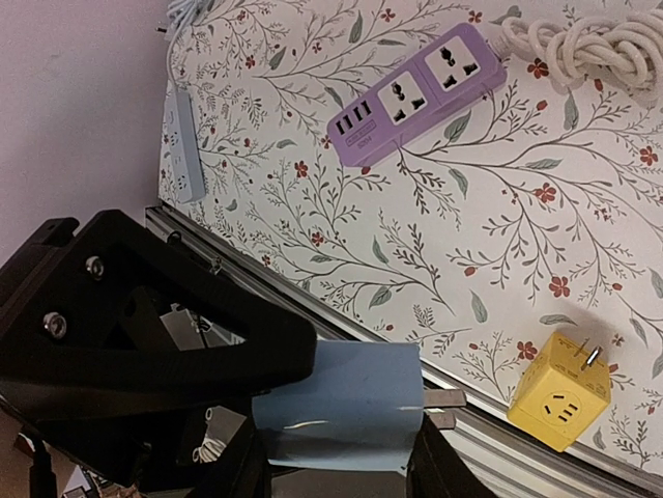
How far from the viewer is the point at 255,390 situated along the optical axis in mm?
75

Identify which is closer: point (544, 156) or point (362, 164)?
point (544, 156)

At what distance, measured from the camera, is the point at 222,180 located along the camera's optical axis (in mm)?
468

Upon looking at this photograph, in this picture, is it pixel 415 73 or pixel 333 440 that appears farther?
pixel 415 73

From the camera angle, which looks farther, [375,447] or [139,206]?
[139,206]

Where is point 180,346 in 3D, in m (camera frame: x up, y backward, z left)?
(-0.204, -0.664, 0.314)

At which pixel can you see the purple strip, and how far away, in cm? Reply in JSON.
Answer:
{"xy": [420, 93], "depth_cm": 24.9}

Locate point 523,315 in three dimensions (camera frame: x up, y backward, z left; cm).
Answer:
(-5.7, -26.0, -15.7)

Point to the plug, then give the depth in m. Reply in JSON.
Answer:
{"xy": [347, 405], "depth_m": 0.079}

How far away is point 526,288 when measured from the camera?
256mm

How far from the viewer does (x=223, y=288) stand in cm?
8.8

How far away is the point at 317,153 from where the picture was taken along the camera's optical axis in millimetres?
359

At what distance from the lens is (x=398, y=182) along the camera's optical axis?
1.016 ft

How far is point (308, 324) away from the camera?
3.29 inches

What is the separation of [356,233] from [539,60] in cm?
23.0

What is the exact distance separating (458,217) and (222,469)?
26.4cm

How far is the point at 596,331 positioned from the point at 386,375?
24.1 cm

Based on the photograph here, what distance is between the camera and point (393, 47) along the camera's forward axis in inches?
11.10

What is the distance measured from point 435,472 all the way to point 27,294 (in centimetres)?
10.8

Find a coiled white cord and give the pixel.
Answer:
(580,36)
